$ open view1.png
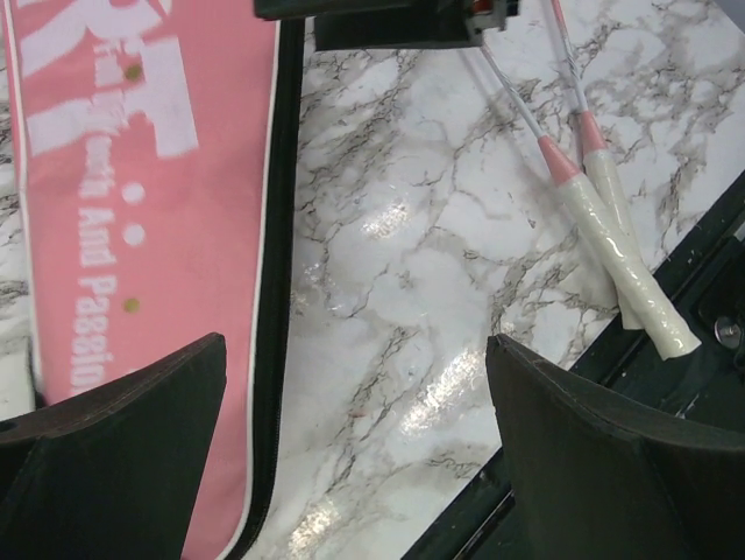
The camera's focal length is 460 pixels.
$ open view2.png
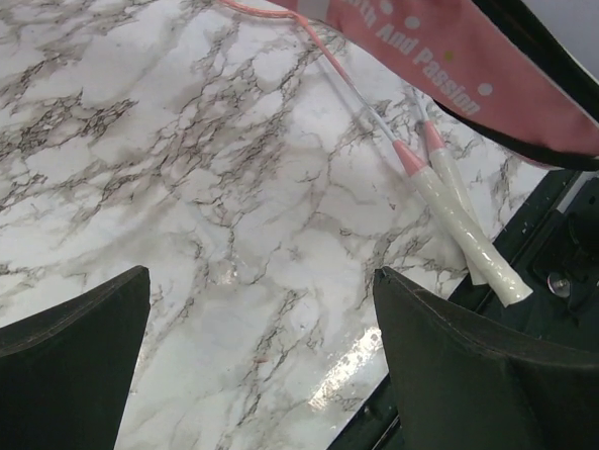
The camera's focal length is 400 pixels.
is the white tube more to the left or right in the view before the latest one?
right
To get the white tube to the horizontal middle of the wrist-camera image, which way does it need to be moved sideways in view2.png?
left
